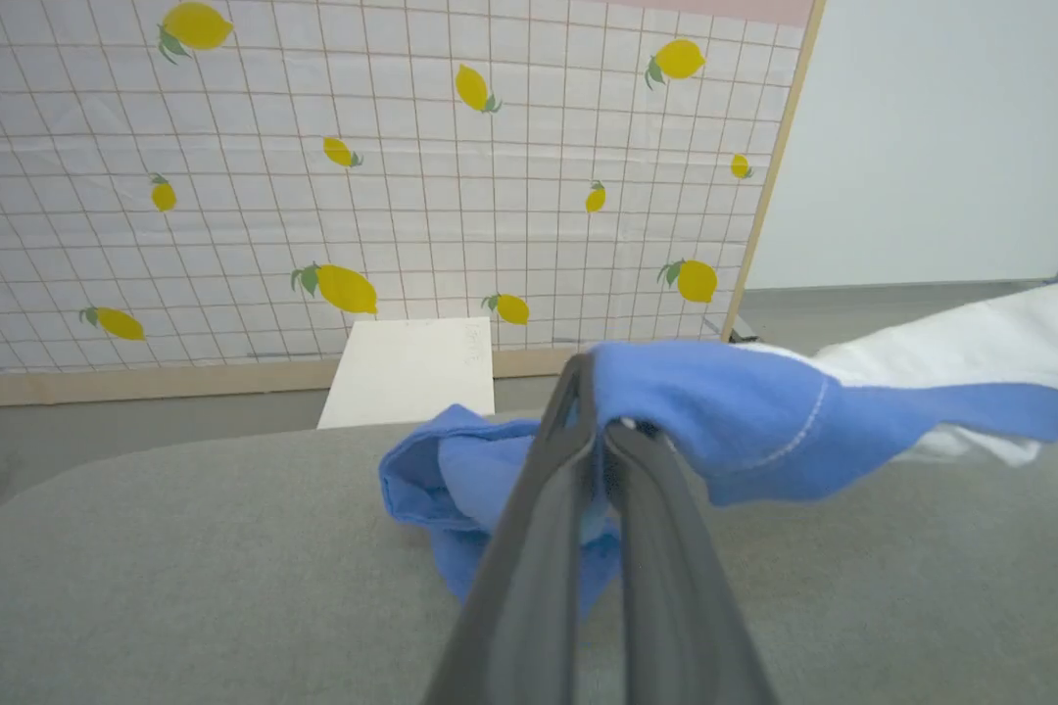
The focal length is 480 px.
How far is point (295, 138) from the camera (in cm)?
61.9
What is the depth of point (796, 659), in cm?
21.5
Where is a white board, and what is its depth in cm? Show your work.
Location: (415, 363)
Edge pixels: (335, 375), (491, 367)
Apparent size = sqrt((491 - 335)^2 + (375 - 367)^2) = 156 px
True size: about 22.2 cm
Distance = focal length * true size / apparent size = 480 * 22.2 / 156 = 68.3 cm
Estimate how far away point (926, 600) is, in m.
0.242
